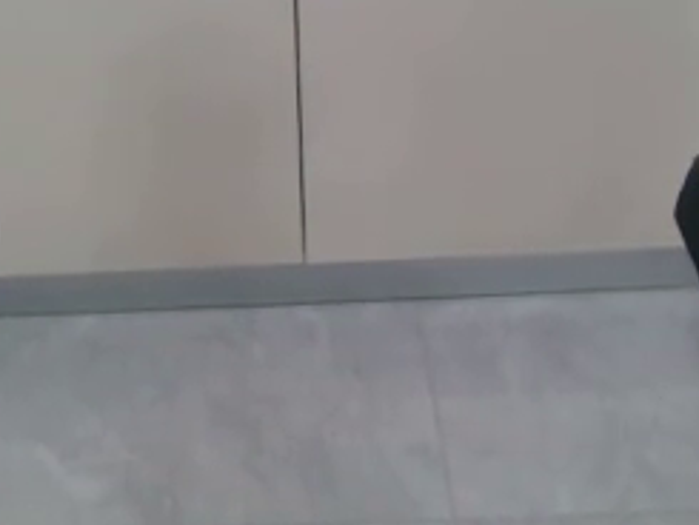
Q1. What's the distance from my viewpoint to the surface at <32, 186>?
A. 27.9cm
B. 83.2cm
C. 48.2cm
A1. B. 83.2cm

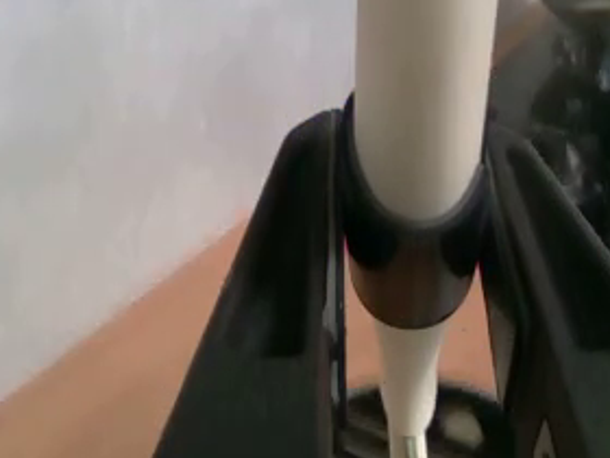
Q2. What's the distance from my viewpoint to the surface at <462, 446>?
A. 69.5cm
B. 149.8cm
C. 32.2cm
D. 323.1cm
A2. C. 32.2cm

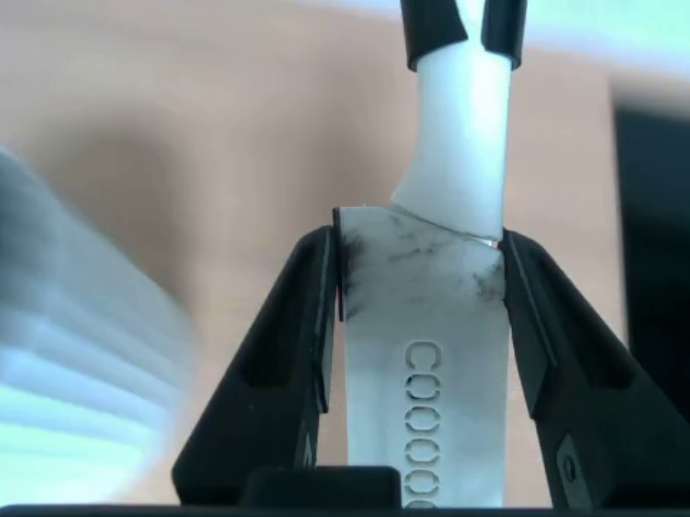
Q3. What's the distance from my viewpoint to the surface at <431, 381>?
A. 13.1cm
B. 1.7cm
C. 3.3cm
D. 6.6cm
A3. A. 13.1cm

